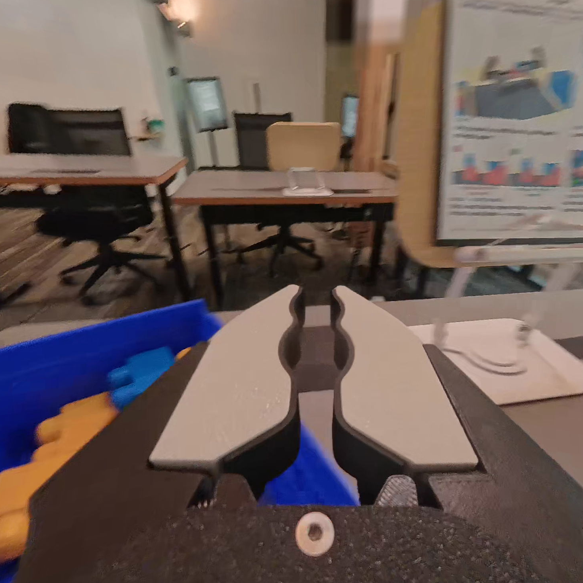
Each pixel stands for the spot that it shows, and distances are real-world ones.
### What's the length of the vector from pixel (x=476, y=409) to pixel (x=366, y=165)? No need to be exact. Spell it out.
two hundred seventy-one centimetres

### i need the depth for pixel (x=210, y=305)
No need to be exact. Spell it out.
one hundred ninety-seven centimetres

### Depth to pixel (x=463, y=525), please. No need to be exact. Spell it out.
five centimetres

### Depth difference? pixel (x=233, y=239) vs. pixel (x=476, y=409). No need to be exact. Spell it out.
two hundred ninety-eight centimetres

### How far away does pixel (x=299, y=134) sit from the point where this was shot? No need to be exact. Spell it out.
one hundred fifty-one centimetres

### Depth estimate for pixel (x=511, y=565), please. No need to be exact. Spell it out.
four centimetres

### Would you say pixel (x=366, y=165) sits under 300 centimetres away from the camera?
yes

